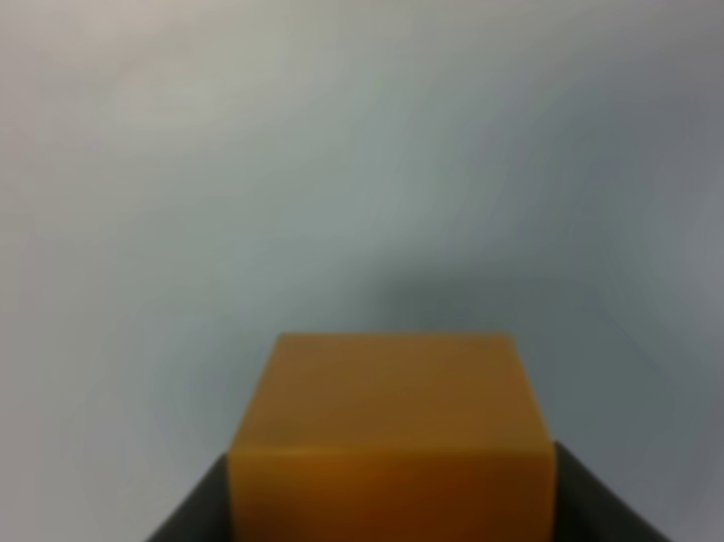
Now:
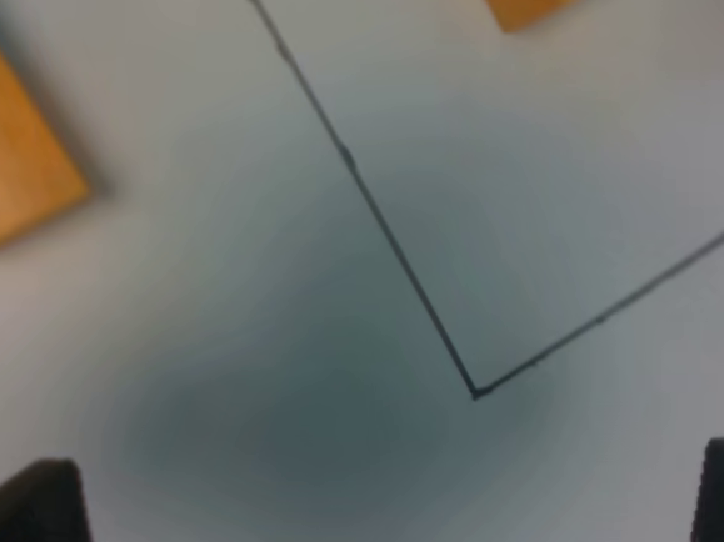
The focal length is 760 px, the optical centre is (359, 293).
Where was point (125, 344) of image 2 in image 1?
[352, 196]
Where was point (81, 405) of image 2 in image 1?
[281, 253]
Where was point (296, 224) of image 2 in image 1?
[623, 101]
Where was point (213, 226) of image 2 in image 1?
[510, 73]
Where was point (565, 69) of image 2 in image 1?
out of view
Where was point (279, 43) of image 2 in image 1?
out of view
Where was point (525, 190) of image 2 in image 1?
out of view
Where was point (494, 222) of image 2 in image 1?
out of view
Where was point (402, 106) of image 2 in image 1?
out of view
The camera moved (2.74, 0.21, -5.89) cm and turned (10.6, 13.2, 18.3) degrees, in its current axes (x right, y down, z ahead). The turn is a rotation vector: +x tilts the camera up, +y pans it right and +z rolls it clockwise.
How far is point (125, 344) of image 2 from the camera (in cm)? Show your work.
Same point in image 1: (352, 196)
Lens distortion: small
Without the rotation = (352, 196) rotated by (-10.6, -13.2, -18.3) degrees = (168, 370)
Parallax in x = 168 - 125 = 43 px
Pixels from centre = 168 - 359 = -191 px
Depth = (focal length * move right - pixels from centre * move ahead) / parallax = (760 * 2.74 - (-191) * (-5.89)) / 43 = (2082.4 - 1124.99) / 43 = 957.41 / 43 = 22.3 cm
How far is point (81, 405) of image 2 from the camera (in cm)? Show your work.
Same point in image 1: (281, 253)
Lens distortion: small
Without the rotation = (281, 253) rotated by (-10.6, -13.2, -18.3) degrees = (111, 452)
Parallax in y = 452 - 405 = 47 px
Pixels from centre = 452 - 293 = 159 px
Depth = (focal length * move down - pixels from centre * move ahead) / parallax = (760 * 0.21 - 159 * (-5.89)) / 47 = (159.6 - (-936.51)) / 47 = 1096.11 / 47 = 23.3 cm
